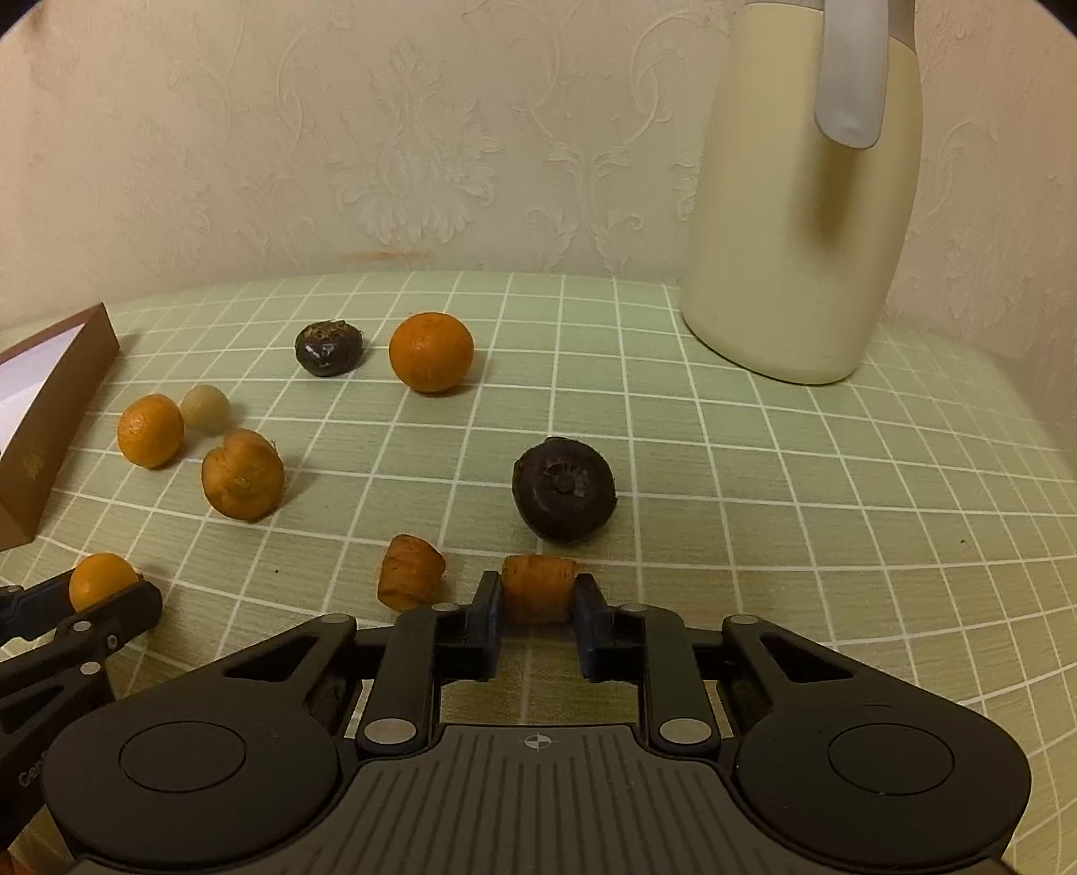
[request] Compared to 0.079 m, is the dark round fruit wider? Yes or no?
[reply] no
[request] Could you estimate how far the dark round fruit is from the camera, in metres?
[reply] I'd say 0.184 m.
